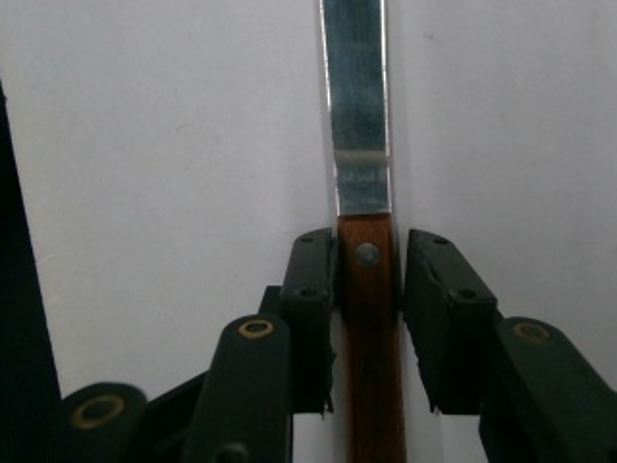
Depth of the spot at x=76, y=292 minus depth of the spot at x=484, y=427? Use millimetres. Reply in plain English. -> Roughly 44 mm farther from the camera.
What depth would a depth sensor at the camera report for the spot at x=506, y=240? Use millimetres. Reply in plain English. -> 106 mm from the camera.
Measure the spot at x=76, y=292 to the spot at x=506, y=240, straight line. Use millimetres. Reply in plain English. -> Just about 111 mm.
